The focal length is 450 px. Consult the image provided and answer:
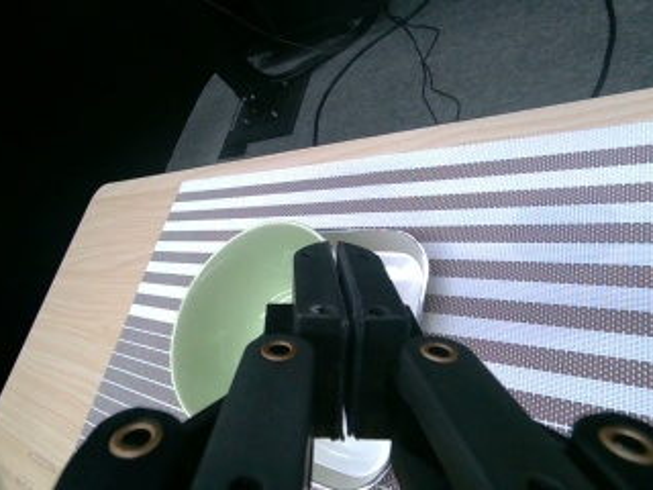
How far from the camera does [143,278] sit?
429 mm

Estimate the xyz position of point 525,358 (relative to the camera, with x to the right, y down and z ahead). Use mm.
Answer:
(97, 56, 227)

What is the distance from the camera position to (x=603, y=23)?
3.588 feet

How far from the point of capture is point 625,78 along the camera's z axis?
1007 millimetres

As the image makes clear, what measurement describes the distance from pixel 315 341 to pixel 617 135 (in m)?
0.247

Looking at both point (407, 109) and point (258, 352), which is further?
point (407, 109)

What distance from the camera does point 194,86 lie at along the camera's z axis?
59.22 inches

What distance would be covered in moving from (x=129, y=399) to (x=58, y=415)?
109 millimetres

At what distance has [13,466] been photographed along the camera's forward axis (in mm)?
410

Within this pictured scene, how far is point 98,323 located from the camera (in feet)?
1.435

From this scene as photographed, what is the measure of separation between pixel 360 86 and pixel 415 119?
276 millimetres

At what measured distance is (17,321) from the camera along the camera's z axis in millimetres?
1007

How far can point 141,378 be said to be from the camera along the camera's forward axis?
366 mm

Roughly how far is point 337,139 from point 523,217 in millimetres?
1183

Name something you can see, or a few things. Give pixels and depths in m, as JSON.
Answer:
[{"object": "pale green bowl", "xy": [237, 297], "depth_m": 0.290}, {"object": "white square plate", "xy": [407, 254], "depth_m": 0.282}]

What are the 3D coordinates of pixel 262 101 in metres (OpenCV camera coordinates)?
(-0.237, -0.526, 1.605)

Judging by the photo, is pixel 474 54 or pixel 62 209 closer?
pixel 62 209

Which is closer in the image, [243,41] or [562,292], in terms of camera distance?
[562,292]
